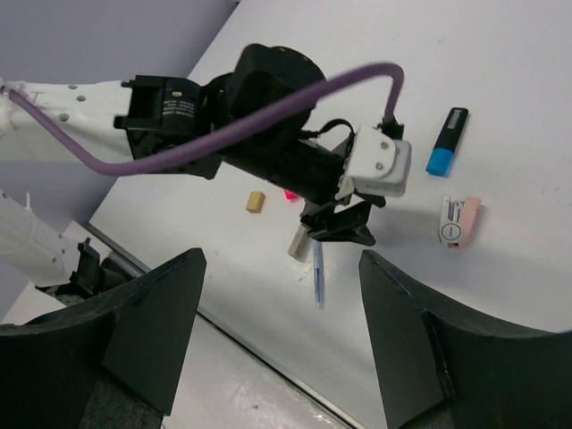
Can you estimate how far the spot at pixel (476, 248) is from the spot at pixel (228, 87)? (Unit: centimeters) 32.4
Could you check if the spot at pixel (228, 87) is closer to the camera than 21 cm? no
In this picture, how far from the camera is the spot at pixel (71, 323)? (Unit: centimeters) 7.0
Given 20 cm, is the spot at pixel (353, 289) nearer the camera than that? no
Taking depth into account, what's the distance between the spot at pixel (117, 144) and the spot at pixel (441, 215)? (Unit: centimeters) 34.7
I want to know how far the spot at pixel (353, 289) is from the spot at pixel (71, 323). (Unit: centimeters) 40.4
